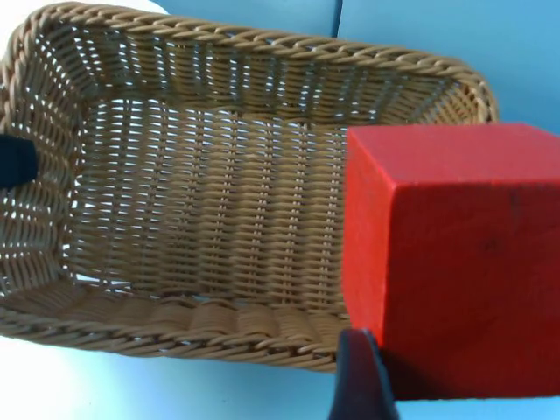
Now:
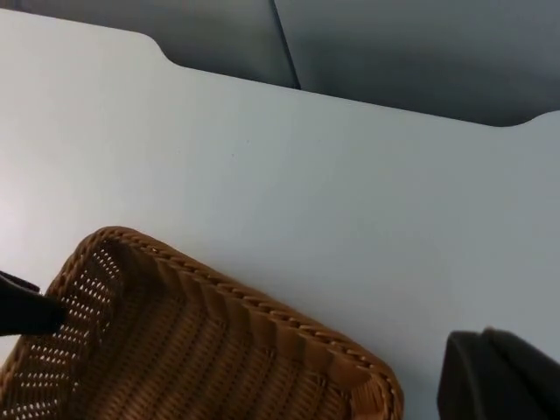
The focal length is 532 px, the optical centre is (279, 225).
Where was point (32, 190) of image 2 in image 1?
out of view
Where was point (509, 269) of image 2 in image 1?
out of view
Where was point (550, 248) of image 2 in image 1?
out of view
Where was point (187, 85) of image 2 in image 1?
hidden
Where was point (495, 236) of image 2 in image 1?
out of view
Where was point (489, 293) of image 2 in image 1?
out of view
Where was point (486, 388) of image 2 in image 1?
on the gripper
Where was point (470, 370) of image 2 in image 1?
on the gripper
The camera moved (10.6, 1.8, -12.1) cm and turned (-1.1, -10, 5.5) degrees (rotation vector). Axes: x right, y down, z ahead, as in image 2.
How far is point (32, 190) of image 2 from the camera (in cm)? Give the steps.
Same point in image 1: out of view, so can't triangulate
Estimated depth ≈ 58.3 cm
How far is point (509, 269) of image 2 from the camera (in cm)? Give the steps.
Same point in image 1: out of view, so can't triangulate
Estimated depth ≈ 45.7 cm
